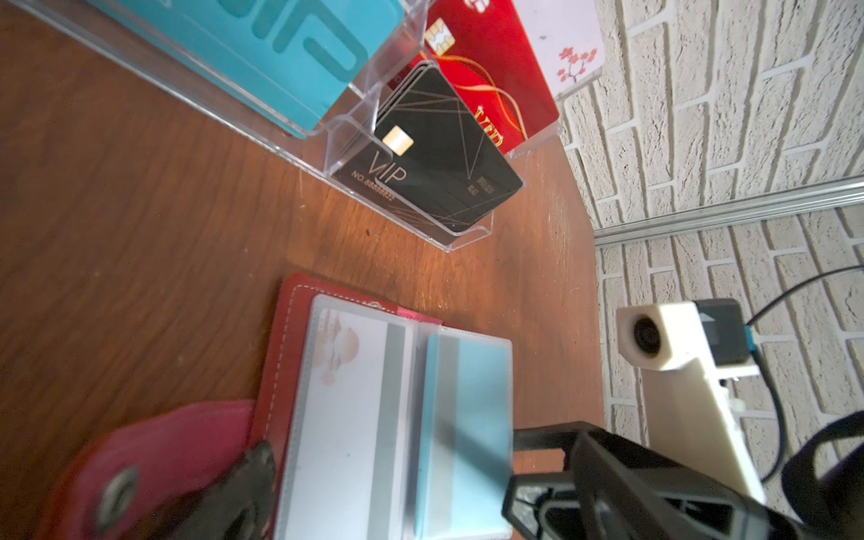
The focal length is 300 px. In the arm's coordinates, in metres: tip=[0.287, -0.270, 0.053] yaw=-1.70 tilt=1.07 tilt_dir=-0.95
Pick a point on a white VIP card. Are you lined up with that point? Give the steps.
White VIP card: at (346, 473)
Where the gripper would land if lowered vertically: (347, 435)
Offset right in the picture ~ 0.001 m
Offset up in the picture ~ -0.013 m
Picture right, in the arm's axes = (cos(yaw), sin(yaw)) = (cos(-1.70), sin(-1.70)) = (-0.129, -0.992)
Picture up, in the arm's axes = (-sin(yaw), cos(yaw)) = (0.992, -0.129)
Move = offset right * picture right + offset up * picture up = 0.001 * (-0.129, -0.992) + (-0.013) * (0.992, -0.129) = (-0.013, 0.001) m
Goal = tip + move = (0.287, -0.270) + (-0.013, 0.001) = (0.274, -0.269) m
Length of the move = sqrt((-0.013)**2 + 0.001**2) = 0.013 m
Lined up (within 0.02 m)? 0.013 < 0.02, so yes
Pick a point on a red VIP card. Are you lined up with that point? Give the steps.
Red VIP card: at (478, 43)
Where the gripper would land if lowered vertically: (347, 435)
Offset right in the picture ~ 0.017 m
Offset up in the picture ~ 0.144 m
Picture right, in the arm's axes = (cos(yaw), sin(yaw)) = (cos(-1.70), sin(-1.70)) = (-0.129, -0.992)
Picture up, in the arm's axes = (-sin(yaw), cos(yaw)) = (0.992, -0.129)
Move = offset right * picture right + offset up * picture up = 0.017 * (-0.129, -0.992) + 0.144 * (0.992, -0.129) = (0.141, -0.035) m
Goal = tip + move = (0.287, -0.270) + (0.141, -0.035) = (0.428, -0.305) m
Length of the move = sqrt(0.141**2 + (-0.035)**2) = 0.145 m
Lined up (within 0.02 m)? 0.145 >= 0.02, so no
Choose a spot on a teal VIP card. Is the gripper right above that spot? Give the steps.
Teal VIP card: at (286, 51)
Where the gripper would land if lowered vertically: (347, 435)
Offset right in the picture ~ -0.041 m
Offset up in the picture ~ 0.117 m
Picture right, in the arm's axes = (cos(yaw), sin(yaw)) = (cos(-1.70), sin(-1.70)) = (-0.129, -0.992)
Picture up, in the arm's axes = (-sin(yaw), cos(yaw)) = (0.992, -0.129)
Move = offset right * picture right + offset up * picture up = -0.041 * (-0.129, -0.992) + 0.117 * (0.992, -0.129) = (0.121, 0.026) m
Goal = tip + move = (0.287, -0.270) + (0.121, 0.026) = (0.408, -0.244) m
Length of the move = sqrt(0.121**2 + 0.026**2) = 0.124 m
Lined up (within 0.02 m)? 0.124 >= 0.02, so no
